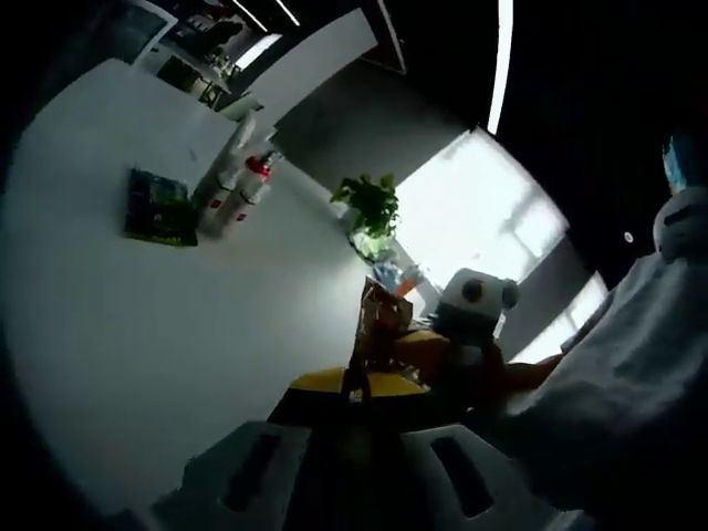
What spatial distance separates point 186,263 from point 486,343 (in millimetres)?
368

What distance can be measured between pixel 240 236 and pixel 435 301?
7.472ft

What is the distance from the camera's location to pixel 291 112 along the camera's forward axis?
9.916ft

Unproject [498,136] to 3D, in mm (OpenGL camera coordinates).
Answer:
(1747, 1612, -2229)

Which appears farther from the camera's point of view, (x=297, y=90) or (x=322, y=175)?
(x=322, y=175)

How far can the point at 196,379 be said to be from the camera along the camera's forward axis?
0.162 m

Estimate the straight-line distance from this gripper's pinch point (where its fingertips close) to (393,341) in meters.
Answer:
0.035

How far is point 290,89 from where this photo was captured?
2.119 metres

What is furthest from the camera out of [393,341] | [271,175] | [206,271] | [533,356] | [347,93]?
[347,93]

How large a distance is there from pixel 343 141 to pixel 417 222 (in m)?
1.477

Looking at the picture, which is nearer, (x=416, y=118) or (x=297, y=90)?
(x=297, y=90)

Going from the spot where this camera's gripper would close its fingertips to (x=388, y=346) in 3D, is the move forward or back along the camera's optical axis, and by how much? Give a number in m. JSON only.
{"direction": "forward", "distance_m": 0.021}

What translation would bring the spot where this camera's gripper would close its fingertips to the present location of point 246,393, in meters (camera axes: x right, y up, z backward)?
(-0.116, -0.084, -0.076)

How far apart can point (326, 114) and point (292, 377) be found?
3.518 meters

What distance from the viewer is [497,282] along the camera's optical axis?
0.730 ft

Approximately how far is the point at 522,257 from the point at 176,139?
2.872m

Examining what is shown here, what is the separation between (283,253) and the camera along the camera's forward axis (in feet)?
1.631

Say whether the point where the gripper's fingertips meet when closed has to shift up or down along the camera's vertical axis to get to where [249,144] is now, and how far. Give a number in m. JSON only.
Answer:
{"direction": "up", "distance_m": 0.226}

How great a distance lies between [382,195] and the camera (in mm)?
1197

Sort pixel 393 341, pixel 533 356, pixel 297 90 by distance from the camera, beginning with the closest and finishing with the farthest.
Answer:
pixel 393 341 < pixel 533 356 < pixel 297 90

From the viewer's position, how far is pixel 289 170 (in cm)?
112.9

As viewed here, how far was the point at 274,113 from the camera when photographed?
2.304 metres

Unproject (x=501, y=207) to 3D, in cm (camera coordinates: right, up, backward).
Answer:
(161.9, 65.8, -224.8)

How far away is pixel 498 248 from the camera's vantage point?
7.383 ft

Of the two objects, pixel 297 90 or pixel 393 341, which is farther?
pixel 297 90

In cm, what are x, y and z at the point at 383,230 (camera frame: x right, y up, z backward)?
(13.4, 19.0, -126.8)

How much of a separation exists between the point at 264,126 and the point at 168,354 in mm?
312
